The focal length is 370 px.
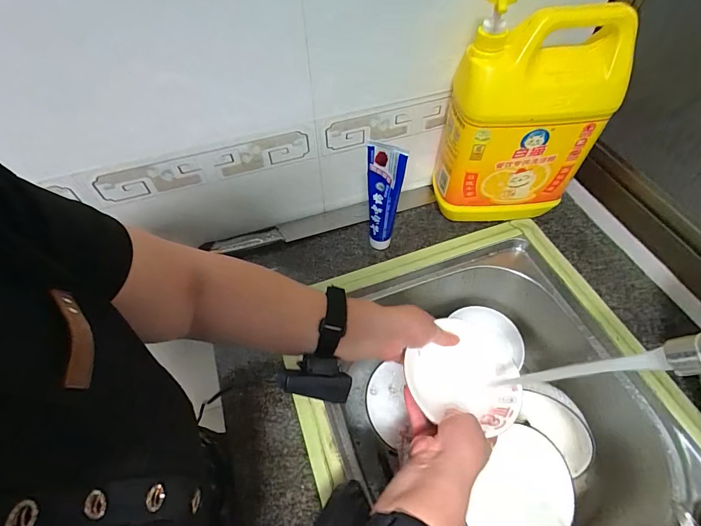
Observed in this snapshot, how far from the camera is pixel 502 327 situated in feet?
2.097

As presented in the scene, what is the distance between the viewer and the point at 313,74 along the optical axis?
43.6cm

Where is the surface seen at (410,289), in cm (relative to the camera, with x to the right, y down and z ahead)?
(9.0, 4.0, 57.1)

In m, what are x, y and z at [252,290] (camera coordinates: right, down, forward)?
(-0.093, 0.026, 0.350)

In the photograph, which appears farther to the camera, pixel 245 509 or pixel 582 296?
pixel 582 296

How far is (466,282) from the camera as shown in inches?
24.00

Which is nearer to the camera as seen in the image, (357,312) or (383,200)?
(357,312)

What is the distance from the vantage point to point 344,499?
1.062ft

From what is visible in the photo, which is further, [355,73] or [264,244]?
[264,244]

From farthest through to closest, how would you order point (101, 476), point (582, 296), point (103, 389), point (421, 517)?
point (582, 296) > point (421, 517) > point (103, 389) > point (101, 476)

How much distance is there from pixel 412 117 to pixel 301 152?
16.9cm

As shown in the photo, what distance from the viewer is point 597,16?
41.9cm

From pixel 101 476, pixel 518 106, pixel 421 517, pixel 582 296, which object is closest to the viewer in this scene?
pixel 101 476

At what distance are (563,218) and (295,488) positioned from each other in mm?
557

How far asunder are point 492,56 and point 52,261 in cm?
46.0

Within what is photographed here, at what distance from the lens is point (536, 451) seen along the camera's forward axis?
496 millimetres

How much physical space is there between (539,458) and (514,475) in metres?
0.040

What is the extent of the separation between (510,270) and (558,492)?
29.1 centimetres

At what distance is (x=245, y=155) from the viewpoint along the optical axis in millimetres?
486

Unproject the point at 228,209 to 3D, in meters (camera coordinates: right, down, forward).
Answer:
(-0.181, -0.080, 0.546)

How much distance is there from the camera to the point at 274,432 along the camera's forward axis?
17.29 inches

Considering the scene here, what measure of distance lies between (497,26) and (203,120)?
350mm

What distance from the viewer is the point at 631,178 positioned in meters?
0.545
